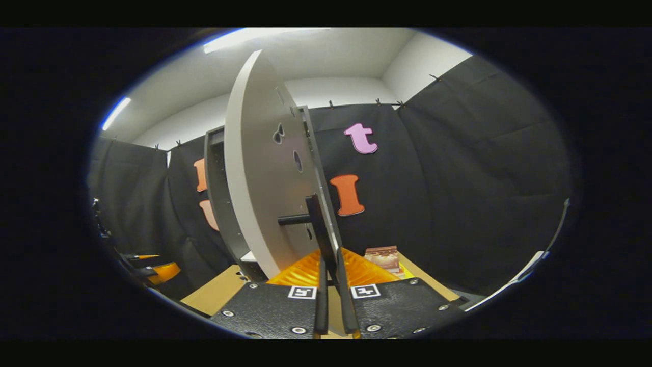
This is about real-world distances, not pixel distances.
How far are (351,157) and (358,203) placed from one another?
294 mm

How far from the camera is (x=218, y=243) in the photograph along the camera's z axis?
898mm

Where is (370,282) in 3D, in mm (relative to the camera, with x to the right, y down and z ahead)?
(29, 64, 82)

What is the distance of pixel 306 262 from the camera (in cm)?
11.5

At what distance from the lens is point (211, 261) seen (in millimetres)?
845

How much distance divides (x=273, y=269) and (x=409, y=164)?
96.3 centimetres

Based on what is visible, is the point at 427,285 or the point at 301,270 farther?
the point at 301,270

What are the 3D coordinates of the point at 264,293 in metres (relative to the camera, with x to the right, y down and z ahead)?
(-0.034, 0.062, 0.062)

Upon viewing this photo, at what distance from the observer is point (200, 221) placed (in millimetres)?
819

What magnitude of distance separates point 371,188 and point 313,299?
82.2 cm

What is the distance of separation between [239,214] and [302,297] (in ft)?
0.25

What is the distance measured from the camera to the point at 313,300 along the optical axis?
0.198 feet

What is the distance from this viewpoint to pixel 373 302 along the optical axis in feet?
0.18

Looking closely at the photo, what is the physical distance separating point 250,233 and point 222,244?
1.18 m

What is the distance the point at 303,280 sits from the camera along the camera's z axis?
87 mm

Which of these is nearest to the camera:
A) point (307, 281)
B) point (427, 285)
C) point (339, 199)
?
point (427, 285)

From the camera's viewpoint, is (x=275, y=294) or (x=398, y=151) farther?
(x=398, y=151)

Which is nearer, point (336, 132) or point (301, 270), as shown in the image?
point (301, 270)

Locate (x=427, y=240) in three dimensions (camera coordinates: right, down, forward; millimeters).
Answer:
(713, 362, 863)

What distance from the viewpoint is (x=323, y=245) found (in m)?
0.12

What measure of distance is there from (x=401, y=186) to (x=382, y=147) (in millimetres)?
288

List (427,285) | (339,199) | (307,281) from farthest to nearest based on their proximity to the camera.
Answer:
(339,199)
(307,281)
(427,285)

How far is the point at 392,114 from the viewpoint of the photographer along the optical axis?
32.92 inches
